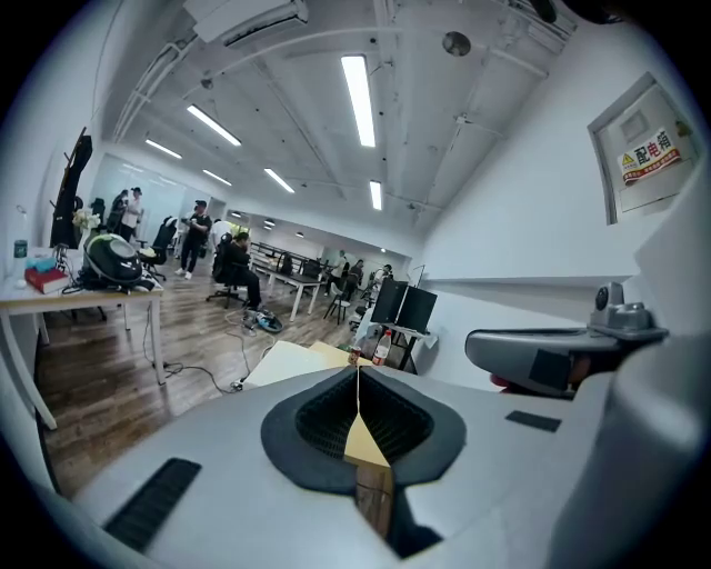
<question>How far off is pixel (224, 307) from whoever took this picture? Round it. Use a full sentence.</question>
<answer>Looking through the camera, pixel (224, 307) is about 90 inches away.</answer>
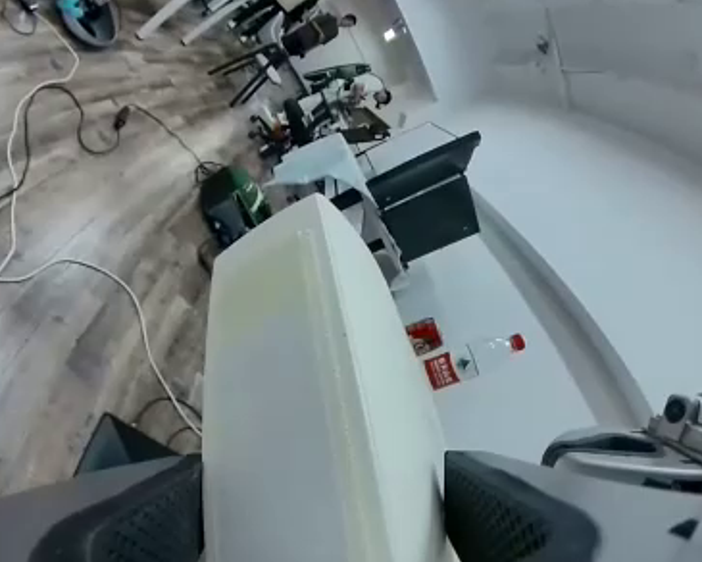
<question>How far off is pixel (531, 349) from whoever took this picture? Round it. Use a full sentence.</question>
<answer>Looking through the camera, pixel (531, 349) is about 50 inches away.</answer>
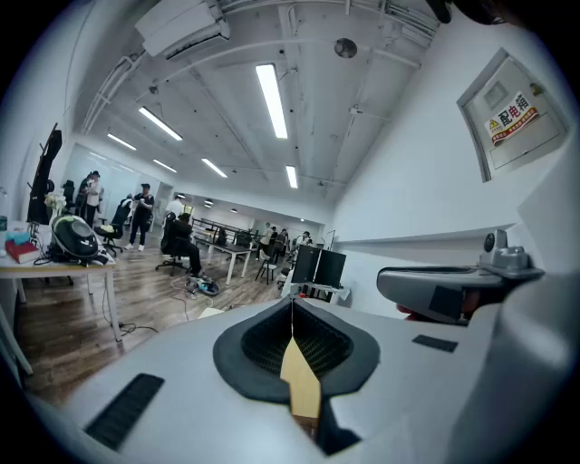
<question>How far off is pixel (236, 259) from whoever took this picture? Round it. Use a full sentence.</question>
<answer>Looking through the camera, pixel (236, 259) is about 188 inches away.</answer>
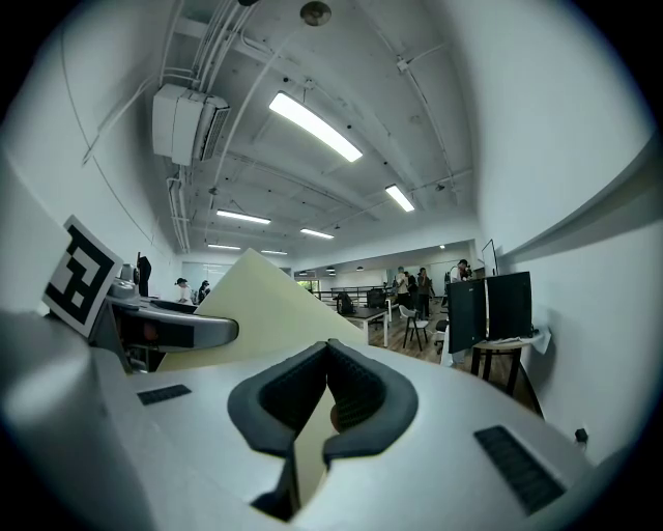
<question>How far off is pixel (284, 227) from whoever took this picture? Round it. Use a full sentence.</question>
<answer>Looking through the camera, pixel (284, 227) is about 222 inches away.</answer>
